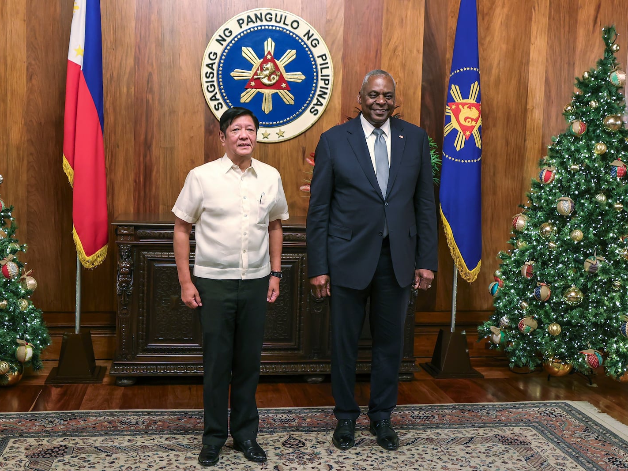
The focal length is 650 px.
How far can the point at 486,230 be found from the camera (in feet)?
15.3

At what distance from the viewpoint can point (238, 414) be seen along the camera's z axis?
9.01ft

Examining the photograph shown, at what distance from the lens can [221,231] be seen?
256 cm

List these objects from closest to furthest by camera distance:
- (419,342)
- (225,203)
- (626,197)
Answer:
1. (225,203)
2. (626,197)
3. (419,342)

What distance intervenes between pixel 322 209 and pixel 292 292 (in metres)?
1.12

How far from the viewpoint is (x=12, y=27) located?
13.0 feet

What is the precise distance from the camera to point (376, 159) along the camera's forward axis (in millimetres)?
2856

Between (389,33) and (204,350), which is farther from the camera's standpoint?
(389,33)

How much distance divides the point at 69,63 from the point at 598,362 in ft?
11.4

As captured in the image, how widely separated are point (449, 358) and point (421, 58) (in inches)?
76.4

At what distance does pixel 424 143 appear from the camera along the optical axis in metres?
2.92

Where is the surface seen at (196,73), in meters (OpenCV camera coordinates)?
(-0.75, -1.03, 4.13)

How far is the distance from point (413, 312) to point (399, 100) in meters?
1.39

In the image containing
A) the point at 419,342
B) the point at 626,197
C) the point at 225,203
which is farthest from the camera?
the point at 419,342

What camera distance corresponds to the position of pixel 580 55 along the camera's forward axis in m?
4.61

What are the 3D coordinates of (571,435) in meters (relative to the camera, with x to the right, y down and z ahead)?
(1.22, 0.95, 3.12)

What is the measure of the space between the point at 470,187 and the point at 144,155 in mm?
2053

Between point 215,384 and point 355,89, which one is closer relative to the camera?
point 215,384

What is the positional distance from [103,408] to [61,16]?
7.78 ft

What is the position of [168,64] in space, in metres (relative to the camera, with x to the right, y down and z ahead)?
(-0.91, -1.08, 4.10)

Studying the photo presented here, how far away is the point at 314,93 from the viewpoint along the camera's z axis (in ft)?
13.9

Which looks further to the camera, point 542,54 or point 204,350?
point 542,54

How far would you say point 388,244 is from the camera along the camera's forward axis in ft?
9.33
